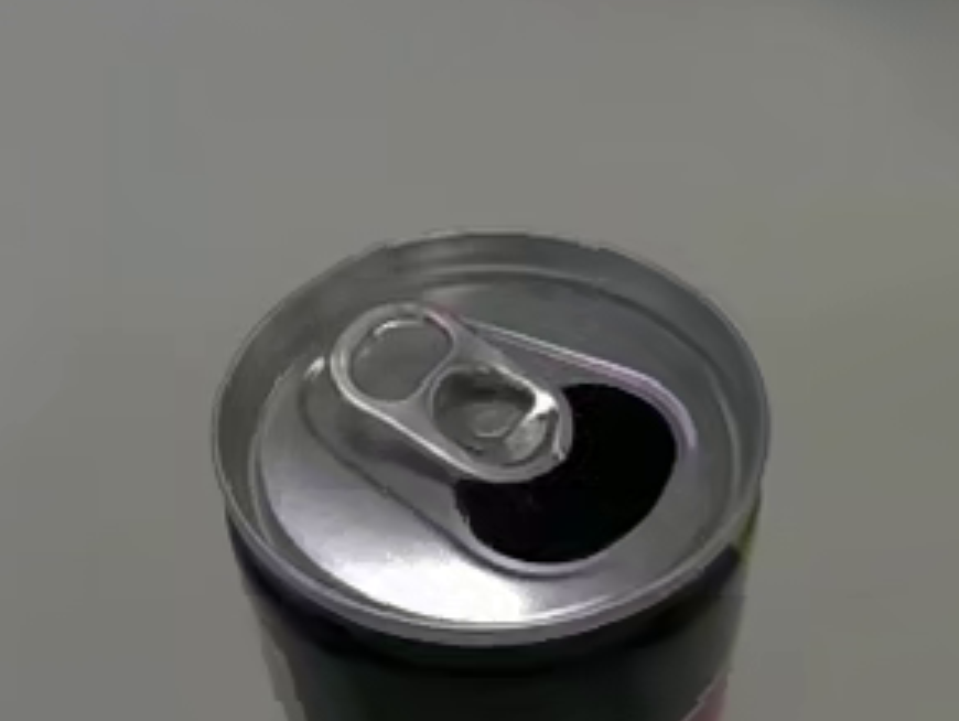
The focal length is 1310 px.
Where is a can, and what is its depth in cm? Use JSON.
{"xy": [494, 567], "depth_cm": 11.2}
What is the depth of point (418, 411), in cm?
12.2
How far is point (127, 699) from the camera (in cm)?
21.4
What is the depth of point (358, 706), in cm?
11.9
